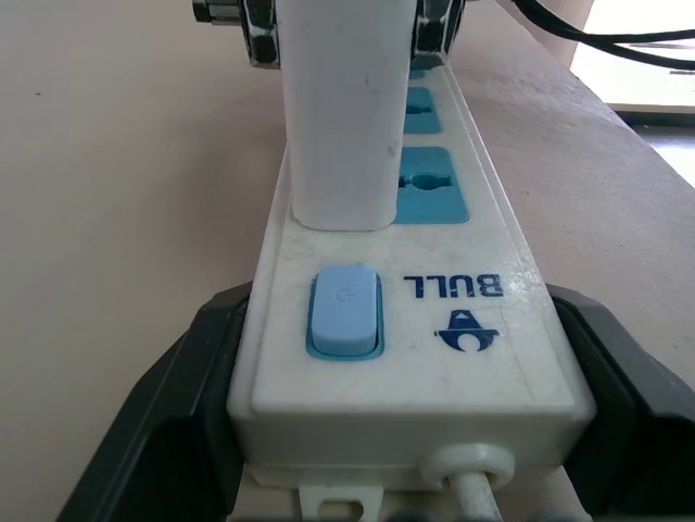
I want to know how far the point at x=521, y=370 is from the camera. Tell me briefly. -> Close to 6.8 centimeters.
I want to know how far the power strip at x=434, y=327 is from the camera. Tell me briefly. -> Close to 7.4 centimeters.
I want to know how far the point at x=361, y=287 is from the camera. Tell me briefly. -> Close to 7.6 centimeters.
